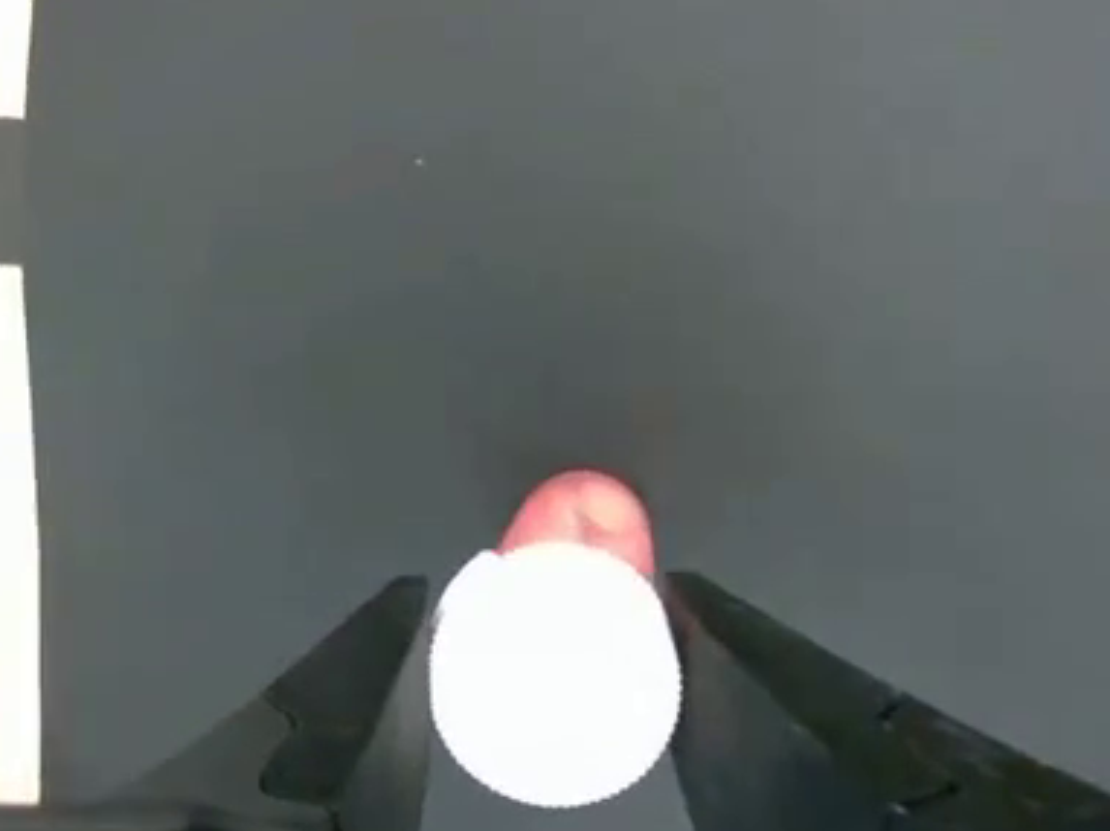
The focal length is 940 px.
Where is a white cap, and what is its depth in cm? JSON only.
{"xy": [556, 678], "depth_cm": 9.3}
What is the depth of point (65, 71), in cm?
15.8
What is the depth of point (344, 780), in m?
0.061
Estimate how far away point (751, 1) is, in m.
0.135
